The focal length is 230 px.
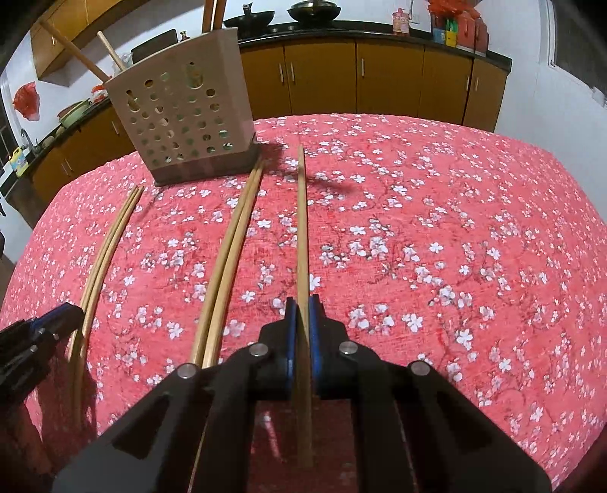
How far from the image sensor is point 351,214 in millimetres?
175

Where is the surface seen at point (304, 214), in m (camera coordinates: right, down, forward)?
(0.001, -0.025, 0.175)

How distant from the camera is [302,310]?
126mm

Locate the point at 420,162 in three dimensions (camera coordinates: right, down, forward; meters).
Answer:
(0.127, -0.091, 0.216)

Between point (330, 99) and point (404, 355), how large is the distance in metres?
1.371

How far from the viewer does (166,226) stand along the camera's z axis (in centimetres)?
18.7

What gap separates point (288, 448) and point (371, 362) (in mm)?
70

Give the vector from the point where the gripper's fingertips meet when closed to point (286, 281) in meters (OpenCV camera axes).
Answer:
(-0.011, -0.015, 0.015)

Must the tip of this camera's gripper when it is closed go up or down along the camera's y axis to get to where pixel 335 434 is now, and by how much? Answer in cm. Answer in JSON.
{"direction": "down", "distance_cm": 5.6}

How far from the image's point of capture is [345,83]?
105.3 centimetres

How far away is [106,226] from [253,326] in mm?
227

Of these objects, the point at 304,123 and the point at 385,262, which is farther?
the point at 304,123

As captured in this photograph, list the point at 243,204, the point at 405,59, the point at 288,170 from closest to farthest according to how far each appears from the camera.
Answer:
1. the point at 243,204
2. the point at 288,170
3. the point at 405,59

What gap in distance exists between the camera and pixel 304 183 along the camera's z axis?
0.199 metres

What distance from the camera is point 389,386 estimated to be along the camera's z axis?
0.058 meters

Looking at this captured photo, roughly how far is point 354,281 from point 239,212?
10.3 centimetres

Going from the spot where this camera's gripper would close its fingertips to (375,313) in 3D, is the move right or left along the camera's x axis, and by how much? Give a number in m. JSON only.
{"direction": "right", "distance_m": 0.041}

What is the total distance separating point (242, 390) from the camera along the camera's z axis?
0.058 metres

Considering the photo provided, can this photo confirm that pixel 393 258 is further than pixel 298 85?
No

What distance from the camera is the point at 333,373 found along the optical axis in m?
0.068

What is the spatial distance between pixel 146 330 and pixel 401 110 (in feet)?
5.135

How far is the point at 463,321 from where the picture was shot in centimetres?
11.3

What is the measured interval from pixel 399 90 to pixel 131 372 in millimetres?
1558

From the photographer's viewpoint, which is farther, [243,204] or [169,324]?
[243,204]

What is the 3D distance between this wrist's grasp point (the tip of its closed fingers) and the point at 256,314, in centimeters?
2.9

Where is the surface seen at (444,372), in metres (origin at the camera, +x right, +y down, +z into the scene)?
(0.079, 0.069, 0.098)

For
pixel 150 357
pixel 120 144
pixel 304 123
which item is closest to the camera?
pixel 150 357
